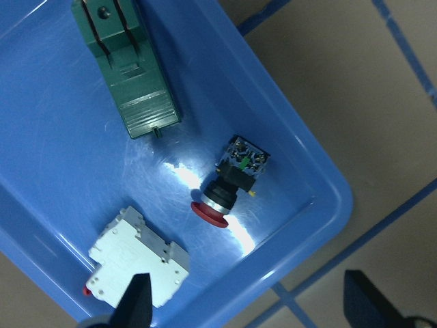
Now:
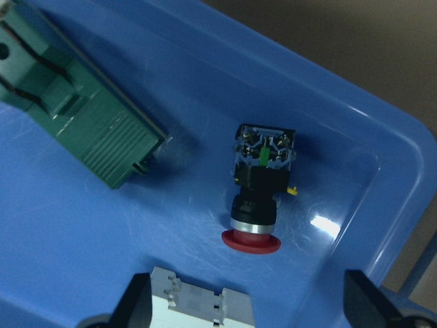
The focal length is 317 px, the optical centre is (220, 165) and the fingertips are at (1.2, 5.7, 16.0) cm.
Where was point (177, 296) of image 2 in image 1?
[141, 232]
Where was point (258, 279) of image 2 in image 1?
[199, 245]
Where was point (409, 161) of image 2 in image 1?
[331, 206]
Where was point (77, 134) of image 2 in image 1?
[125, 90]
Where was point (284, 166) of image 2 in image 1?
[254, 175]
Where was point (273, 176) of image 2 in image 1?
[244, 178]
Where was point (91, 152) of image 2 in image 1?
[128, 106]
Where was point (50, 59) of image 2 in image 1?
[133, 34]
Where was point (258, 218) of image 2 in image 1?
[222, 201]
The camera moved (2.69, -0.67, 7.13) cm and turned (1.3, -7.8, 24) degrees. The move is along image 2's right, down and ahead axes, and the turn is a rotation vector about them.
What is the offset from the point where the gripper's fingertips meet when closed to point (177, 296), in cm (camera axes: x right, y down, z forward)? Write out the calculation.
Same point in image 1: (141, 232)
Lens distortion: small
Without the rotation = (141, 232) rotated by (-1.3, 7.8, -24) degrees = (219, 255)
Disparity in x = 219 - 177 = 42 px
Pixels from centre = 219 - 220 = -1 px
Depth = (focal length * move right - pixels from centre * move ahead) / disparity = (317 * 2.69 - (-1) * 7.13) / 42 = (852.73 - (-7.13)) / 42 = 859.86 / 42 = 20.5 cm
Right of the camera = (x - centre x) * depth / focal length = (177 - 220) * 20.5 / 317 = -2.8 cm
Down from the camera = (y - centre y) * depth / focal length = (296 - 165) * 20.5 / 317 = 8.5 cm
From the fingertips = (right, down, depth) - fingertips = (-2.8, 8.5, 20.5) - (1.2, 5.7, 16.0) = (-4.0, 2.8, 4.5) cm
Between the fingers? no
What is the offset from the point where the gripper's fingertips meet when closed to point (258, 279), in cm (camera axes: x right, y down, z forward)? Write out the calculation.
Same point in image 1: (199, 245)
Lens distortion: small
Without the rotation = (199, 245) rotated by (-1.3, 7.8, -24) degrees = (277, 246)
Disparity in y = 246 - 279 = -33 px
Pixels from centre = 246 - 165 = 81 px
Depth = (focal length * move down - pixels from centre * move ahead) / disparity = (317 * (-0.67) - 81 * 7.13) / (-33) = (-212.39 - 577.53) / (-33) = -789.92 / (-33) = 23.9 cm
Right of the camera = (x - centre x) * depth / focal length = (258 - 220) * 23.9 / 317 = 2.9 cm
Down from the camera = (y - centre y) * depth / focal length = (279 - 165) * 23.9 / 317 = 8.6 cm
From the fingertips = (right, down, depth) - fingertips = (2.9, 8.6, 23.9) - (1.2, 5.7, 16.0) = (1.7, 2.9, 7.9) cm
Between the fingers? no
